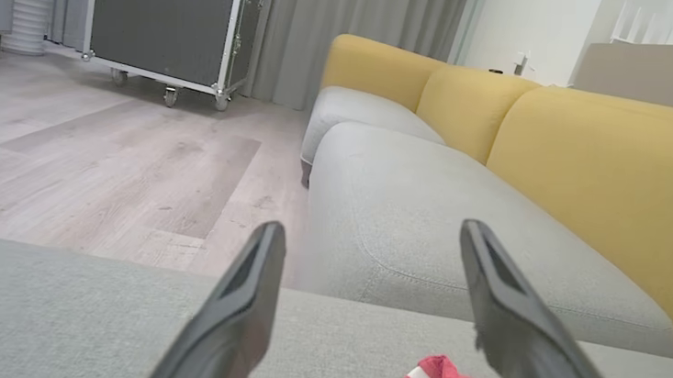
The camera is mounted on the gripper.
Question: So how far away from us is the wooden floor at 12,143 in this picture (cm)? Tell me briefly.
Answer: The depth is 148.4 cm.

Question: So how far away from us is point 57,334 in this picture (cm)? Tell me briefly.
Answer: The depth is 28.1 cm.

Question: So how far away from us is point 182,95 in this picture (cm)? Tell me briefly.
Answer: The depth is 286.6 cm.

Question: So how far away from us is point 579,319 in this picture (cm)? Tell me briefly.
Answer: The depth is 61.6 cm.

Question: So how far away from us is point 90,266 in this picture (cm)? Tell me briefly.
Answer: The depth is 38.0 cm.

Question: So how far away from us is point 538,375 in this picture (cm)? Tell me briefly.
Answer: The depth is 6.5 cm.

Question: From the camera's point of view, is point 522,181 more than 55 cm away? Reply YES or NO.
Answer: YES

